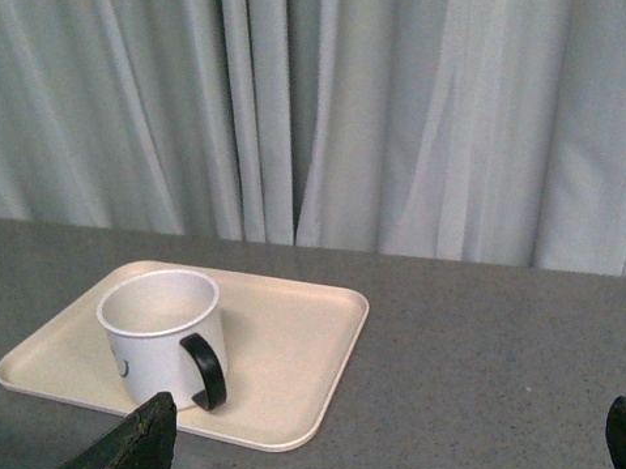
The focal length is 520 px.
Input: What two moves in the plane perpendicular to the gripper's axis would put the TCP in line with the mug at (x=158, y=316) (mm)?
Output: Move the gripper 180 millimetres left and 181 millimetres down.
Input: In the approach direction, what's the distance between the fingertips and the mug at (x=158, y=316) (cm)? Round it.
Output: Something like 32 centimetres.
